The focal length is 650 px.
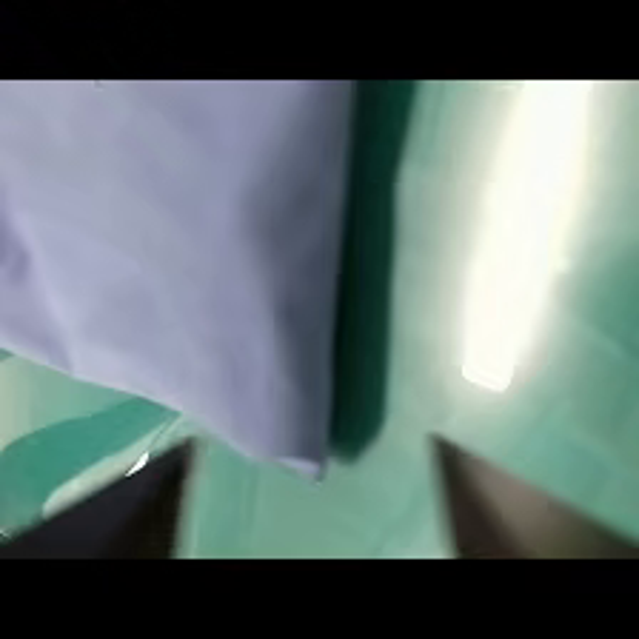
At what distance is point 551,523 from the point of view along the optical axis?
11.7cm

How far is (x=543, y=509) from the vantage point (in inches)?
4.86

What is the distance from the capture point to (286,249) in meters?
0.179

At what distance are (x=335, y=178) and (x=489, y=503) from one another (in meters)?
0.091

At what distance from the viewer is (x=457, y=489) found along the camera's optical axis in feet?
0.497

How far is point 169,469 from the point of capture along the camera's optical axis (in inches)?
5.66

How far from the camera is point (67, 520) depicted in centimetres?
11.8

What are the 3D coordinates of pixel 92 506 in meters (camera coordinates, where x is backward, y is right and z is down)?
(-0.124, -0.035, 0.029)

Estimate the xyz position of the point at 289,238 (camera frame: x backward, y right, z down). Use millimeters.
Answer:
(-178, 3, -32)

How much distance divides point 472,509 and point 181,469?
6.5 cm

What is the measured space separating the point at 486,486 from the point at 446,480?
2.5 cm

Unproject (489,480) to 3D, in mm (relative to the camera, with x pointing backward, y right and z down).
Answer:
(-138, 45, 27)

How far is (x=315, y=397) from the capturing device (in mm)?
202

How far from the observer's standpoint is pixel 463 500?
14.7 centimetres

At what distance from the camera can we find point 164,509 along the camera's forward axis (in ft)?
0.457

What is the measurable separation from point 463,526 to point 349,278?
0.272 ft
